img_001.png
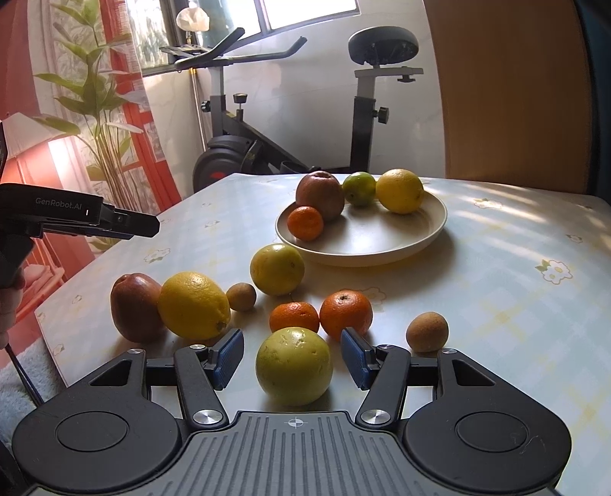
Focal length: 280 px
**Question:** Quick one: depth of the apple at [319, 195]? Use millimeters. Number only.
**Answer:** 323

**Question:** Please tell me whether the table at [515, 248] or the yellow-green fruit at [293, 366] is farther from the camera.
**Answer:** table

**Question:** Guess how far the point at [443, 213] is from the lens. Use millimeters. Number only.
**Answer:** 268

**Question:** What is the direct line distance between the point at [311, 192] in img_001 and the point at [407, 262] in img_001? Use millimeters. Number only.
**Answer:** 137

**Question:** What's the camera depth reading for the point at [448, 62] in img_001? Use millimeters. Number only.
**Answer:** 334

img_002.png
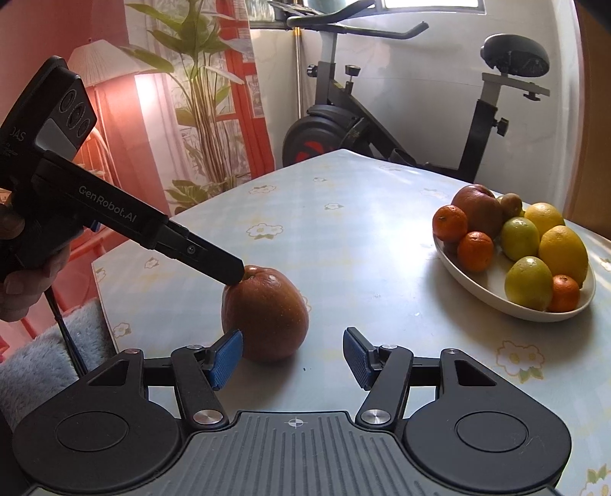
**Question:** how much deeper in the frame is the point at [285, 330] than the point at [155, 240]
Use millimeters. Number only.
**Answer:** 26

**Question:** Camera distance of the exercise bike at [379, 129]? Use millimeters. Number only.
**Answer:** 842

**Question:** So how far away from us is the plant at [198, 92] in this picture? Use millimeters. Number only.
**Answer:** 648

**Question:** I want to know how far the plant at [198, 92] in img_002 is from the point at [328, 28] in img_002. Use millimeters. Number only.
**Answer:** 484

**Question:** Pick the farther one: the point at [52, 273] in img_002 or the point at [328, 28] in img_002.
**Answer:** point at [328, 28] in img_002

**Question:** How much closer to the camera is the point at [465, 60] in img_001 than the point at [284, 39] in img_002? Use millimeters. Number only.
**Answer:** 737

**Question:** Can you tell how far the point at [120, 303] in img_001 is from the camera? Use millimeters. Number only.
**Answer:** 213

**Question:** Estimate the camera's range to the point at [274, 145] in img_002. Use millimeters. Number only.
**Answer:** 1261

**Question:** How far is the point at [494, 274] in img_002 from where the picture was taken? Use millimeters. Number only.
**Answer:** 226

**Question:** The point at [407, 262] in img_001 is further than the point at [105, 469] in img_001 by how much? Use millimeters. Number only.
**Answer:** 225

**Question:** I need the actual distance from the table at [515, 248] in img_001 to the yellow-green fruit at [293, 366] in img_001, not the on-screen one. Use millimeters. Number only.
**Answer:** 267

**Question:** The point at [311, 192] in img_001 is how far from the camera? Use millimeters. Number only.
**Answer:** 325

